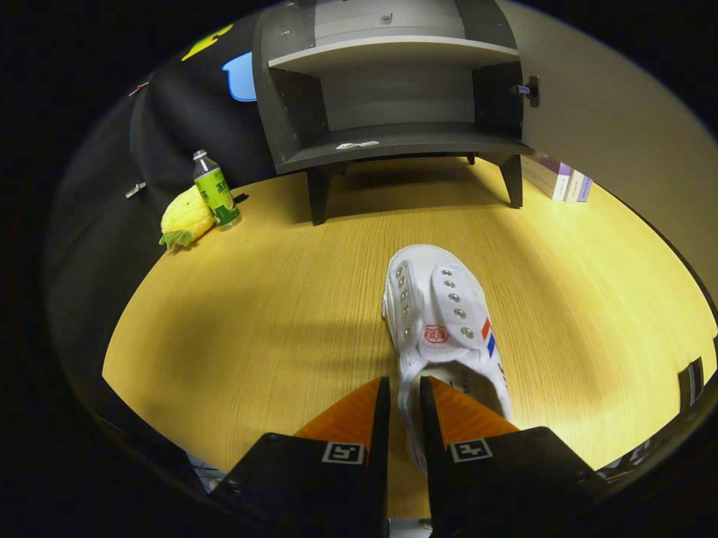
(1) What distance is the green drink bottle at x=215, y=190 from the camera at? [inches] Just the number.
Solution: 15.8
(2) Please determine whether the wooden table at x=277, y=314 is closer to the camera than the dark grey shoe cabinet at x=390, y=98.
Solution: Yes.
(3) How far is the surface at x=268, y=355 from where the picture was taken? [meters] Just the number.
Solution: 0.231
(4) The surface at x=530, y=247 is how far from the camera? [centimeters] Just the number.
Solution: 25.7
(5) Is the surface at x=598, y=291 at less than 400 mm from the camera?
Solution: Yes.
